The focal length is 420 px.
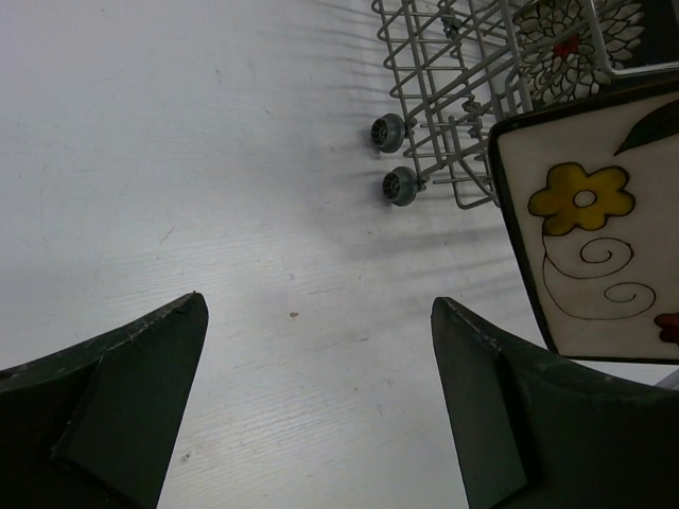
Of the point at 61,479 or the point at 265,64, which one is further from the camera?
the point at 265,64

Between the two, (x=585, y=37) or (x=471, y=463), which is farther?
(x=585, y=37)

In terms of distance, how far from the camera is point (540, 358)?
3.46 inches

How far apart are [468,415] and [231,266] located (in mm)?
226

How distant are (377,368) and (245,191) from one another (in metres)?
0.181

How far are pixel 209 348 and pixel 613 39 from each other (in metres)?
0.512

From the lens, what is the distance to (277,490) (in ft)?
0.945

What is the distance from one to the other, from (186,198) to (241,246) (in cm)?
5.2

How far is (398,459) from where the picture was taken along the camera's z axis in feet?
1.126

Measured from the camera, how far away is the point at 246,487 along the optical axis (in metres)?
0.278

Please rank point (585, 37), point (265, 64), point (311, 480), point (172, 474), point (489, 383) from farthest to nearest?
point (585, 37) > point (265, 64) > point (311, 480) > point (172, 474) > point (489, 383)

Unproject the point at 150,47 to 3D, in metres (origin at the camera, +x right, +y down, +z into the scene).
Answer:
(-0.134, -0.156, 0.305)

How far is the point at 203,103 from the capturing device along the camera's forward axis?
318 millimetres

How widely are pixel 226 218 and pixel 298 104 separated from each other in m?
0.128

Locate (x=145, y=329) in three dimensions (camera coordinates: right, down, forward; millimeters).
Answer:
(-48, 18, 107)

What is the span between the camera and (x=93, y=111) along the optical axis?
0.276 m

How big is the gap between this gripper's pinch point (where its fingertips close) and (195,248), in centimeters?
17.1

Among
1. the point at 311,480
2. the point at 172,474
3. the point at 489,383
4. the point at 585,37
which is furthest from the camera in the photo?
the point at 585,37

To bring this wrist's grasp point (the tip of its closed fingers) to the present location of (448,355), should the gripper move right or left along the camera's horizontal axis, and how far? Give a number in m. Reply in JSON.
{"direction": "right", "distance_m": 0.041}

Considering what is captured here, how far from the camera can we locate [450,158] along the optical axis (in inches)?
12.66

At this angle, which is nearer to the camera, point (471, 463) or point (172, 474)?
point (471, 463)

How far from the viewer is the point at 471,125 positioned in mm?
445

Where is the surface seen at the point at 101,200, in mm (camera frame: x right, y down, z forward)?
(-149, -37, 268)

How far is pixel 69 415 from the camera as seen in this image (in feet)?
0.246

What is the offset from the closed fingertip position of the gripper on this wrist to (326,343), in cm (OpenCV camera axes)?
(0.1, 5.0, 18.1)

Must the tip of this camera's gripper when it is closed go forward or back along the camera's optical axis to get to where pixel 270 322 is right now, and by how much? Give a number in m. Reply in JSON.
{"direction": "forward", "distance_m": 0.161}

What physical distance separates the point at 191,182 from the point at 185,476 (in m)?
0.197
